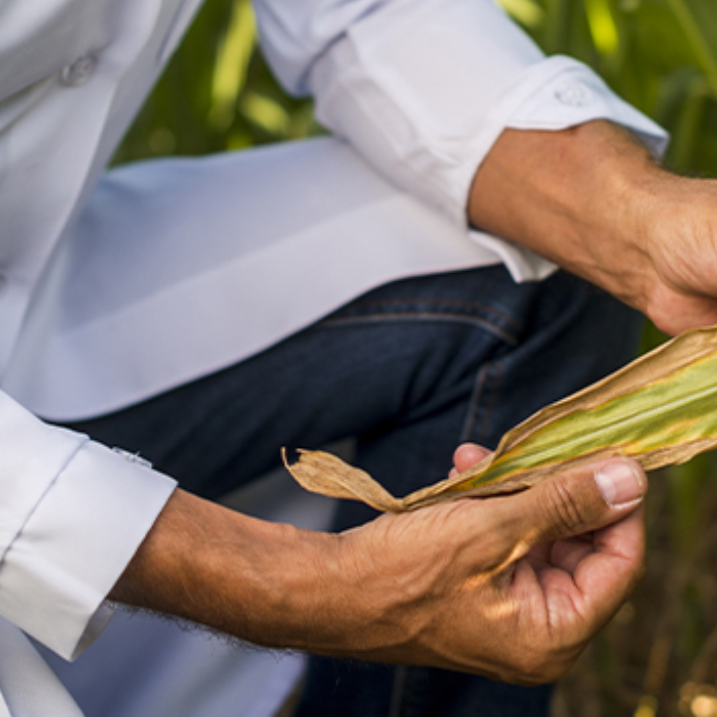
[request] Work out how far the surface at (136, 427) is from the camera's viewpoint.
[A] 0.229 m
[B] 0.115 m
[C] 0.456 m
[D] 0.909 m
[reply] [D]
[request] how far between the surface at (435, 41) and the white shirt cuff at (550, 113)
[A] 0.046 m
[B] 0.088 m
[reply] [B]
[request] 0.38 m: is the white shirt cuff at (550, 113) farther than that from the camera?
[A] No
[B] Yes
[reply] [B]
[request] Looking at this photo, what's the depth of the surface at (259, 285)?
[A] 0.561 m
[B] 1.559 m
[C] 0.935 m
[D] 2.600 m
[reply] [C]
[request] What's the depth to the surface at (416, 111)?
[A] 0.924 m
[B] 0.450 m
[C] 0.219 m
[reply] [A]
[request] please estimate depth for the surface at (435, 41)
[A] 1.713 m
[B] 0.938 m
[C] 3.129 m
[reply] [B]
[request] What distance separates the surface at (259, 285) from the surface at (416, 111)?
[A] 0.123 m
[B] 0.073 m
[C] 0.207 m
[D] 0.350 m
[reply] [A]
